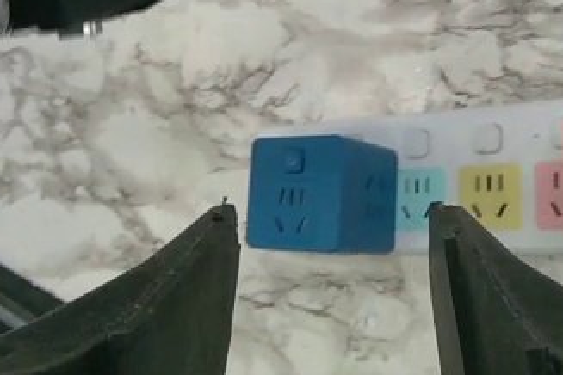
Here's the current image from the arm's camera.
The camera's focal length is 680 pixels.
gripper goes 30 centimeters forward, fingertips short of the power strip? (Y/N)
N.
hey, is the power strip to the right of the gripper right now? (Y/N)
Y.
